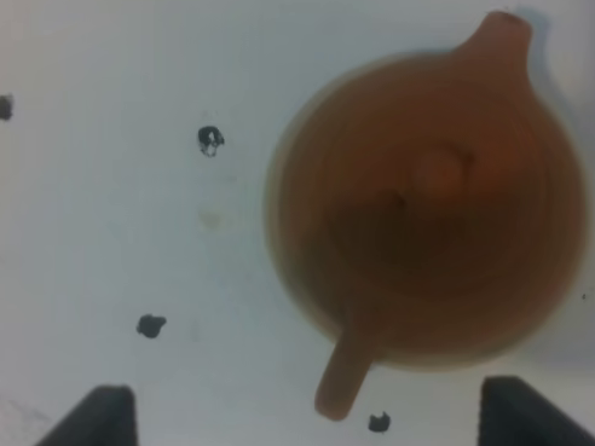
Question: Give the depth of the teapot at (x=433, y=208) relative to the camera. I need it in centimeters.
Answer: Approximately 18.9 cm

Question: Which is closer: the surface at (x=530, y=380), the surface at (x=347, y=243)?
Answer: The surface at (x=347, y=243)

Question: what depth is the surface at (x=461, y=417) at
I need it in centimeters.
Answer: Approximately 25.0 cm

